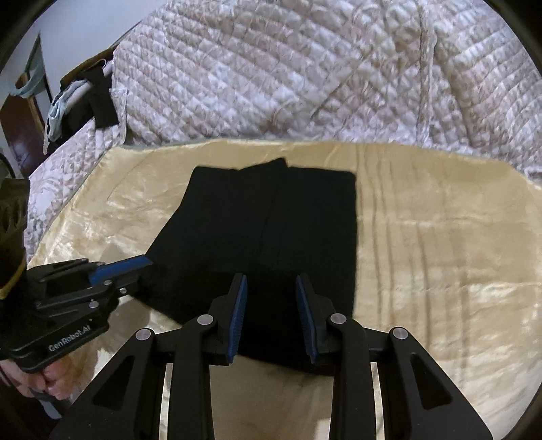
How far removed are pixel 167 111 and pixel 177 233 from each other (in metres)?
0.413

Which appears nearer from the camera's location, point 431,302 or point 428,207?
point 431,302

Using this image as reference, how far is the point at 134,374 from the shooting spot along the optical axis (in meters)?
0.043

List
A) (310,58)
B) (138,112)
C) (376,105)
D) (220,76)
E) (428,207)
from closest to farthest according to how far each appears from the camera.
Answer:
(428,207), (310,58), (376,105), (220,76), (138,112)

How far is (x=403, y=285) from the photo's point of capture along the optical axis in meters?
0.144

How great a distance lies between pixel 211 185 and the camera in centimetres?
22.8

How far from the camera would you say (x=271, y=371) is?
0.389ft

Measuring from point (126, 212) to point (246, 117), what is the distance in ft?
0.974

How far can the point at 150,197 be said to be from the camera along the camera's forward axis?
315 millimetres

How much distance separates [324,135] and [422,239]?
0.948 feet

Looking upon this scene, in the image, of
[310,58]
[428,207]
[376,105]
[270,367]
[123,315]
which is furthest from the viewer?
[376,105]

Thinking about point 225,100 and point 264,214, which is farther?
point 225,100

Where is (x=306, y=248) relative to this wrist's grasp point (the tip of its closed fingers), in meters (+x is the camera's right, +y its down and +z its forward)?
(0.027, -0.020, 0.032)

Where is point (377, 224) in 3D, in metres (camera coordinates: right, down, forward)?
(0.109, -0.002, 0.190)

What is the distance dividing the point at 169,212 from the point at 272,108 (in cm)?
26.8

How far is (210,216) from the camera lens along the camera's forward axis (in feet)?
0.664

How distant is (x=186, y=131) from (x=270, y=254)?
43.3 cm

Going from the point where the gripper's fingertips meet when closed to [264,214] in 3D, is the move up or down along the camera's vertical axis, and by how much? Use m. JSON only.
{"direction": "up", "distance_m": 0.048}

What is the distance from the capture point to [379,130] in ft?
1.104

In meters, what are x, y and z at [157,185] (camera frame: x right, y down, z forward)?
(-0.206, -0.075, 0.337)

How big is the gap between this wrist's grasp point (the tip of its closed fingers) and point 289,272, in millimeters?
26

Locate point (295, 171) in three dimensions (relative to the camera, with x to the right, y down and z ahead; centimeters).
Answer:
(2.8, -6.1, 22.1)

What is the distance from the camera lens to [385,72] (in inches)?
9.64

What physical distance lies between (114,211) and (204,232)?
26.6 cm

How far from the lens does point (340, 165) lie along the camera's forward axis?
0.873 feet

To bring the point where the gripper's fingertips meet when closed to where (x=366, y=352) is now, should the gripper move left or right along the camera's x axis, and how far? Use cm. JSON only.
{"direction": "right", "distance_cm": 3.2}

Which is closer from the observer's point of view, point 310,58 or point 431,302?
point 431,302
